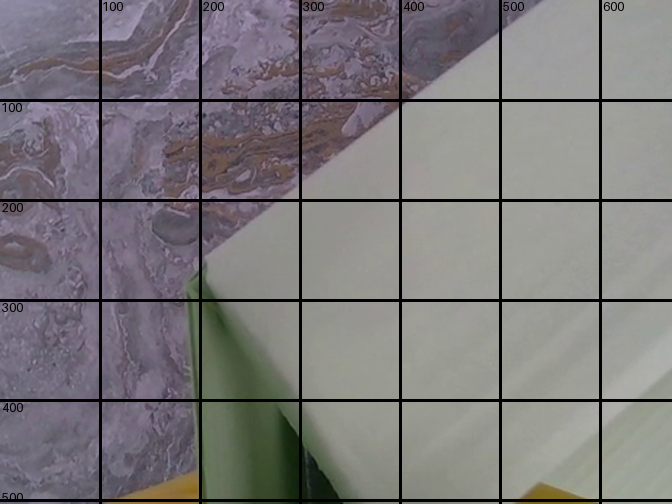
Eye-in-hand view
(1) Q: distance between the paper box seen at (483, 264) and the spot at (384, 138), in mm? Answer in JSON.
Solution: {"answer_mm": 18}
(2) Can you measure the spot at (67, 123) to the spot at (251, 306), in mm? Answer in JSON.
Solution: {"answer_mm": 153}
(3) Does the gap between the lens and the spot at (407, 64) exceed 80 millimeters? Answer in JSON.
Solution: {"answer": true}
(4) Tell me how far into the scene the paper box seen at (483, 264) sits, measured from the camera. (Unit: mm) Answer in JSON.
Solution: {"answer_mm": 58}
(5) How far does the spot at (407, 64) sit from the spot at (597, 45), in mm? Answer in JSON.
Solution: {"answer_mm": 124}
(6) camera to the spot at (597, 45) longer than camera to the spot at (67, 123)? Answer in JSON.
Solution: {"answer": false}
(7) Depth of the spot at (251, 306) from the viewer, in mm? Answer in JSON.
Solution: {"answer_mm": 60}
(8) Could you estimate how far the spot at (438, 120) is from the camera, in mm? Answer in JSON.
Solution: {"answer_mm": 65}
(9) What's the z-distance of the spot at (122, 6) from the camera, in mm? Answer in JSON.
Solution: {"answer_mm": 196}
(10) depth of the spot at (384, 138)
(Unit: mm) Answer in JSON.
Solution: {"answer_mm": 65}
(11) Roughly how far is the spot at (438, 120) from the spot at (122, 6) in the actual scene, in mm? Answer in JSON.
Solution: {"answer_mm": 170}
